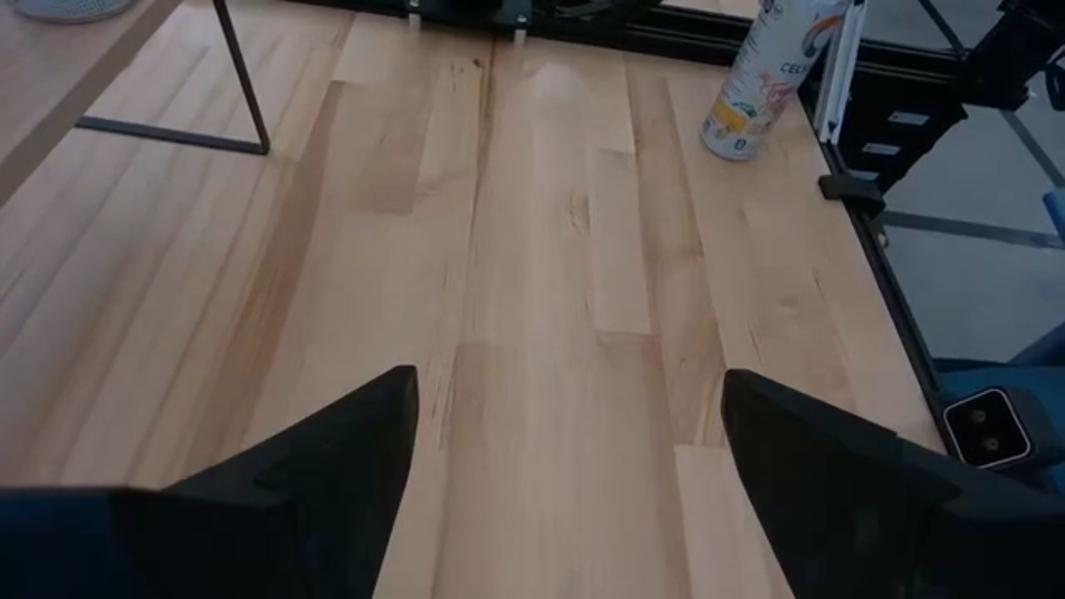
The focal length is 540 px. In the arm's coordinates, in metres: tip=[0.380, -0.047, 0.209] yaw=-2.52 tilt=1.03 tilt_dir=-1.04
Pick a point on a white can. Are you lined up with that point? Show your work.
White can: at (796, 24)
Going straight down, the gripper lands: below the image
Offset right in the image ~ 0.191 m
Offset up in the image ~ 0.352 m
Image right, in the arm's axes = (cos(yaw), sin(yaw)) = (cos(-2.52), sin(-2.52)) = (-0.813, -0.582)
Image up, in the arm's axes = (-sin(yaw), cos(yaw)) = (0.582, -0.813)
Move = offset right * image right + offset up * image up = 0.191 * (-0.813, -0.582) + 0.352 * (0.582, -0.813) = (0.050, -0.397) m
Goal = tip + move = (0.380, -0.047) + (0.050, -0.397) = (0.430, -0.444) m
Distance to move = sqrt(0.050**2 + (-0.397)**2) = 0.400 m
Lined up (within 0.02 m)? 0.400 >= 0.02, so no
